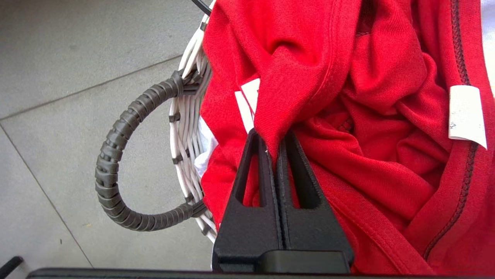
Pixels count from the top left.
Estimate the physical length of the white care label seen at (466,122) from the picture. (in centimeters) Digits only.
2.6

How far off is the white care label seen at (466,122) from whoever took this picture in centimeters? Digits only.
11.2

What is the Euclidean distance between the laundry basket seen at (183,88) and the white care label seen at (466,122) in centimeters? Digits only.
16.9

